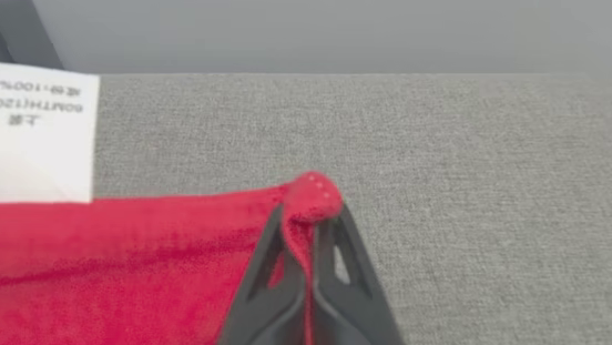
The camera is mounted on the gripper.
How far away does pixel (575, 261) sit from the point where this was shot? I need it in cm.
Answer: 18.3 centimetres.
Which is more close to camera, pixel (383, 161) or pixel (584, 66)?
Answer: Pixel (383, 161).
What is the distance between the camera and pixel (399, 190)? I need it in cm.
Answer: 20.1 centimetres.
depth of pixel (327, 148)
I need it in cm.
Answer: 21.6 centimetres.
Pixel (478, 296) — depth? I need it in cm.
Answer: 17.4 centimetres.
What's the camera's distance to pixel (386, 125)? I need it in cm.
Answer: 22.5 centimetres.
If you stretched a string from pixel (478, 296) straight to pixel (386, 125), how long would it be? I need it in cm.
Answer: 8.1 centimetres.
What's the length of the vector from pixel (327, 148) to pixel (399, 190)? I need it in cm.
Answer: 3.4 centimetres.
